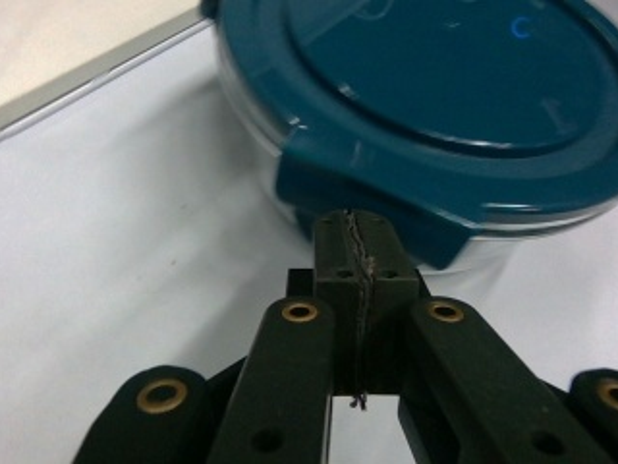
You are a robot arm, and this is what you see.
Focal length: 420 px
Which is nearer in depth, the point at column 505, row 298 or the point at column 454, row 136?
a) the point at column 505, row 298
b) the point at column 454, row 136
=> b)
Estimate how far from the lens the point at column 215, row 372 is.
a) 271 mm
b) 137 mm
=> b)
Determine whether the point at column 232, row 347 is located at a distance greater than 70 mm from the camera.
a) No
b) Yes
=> b)
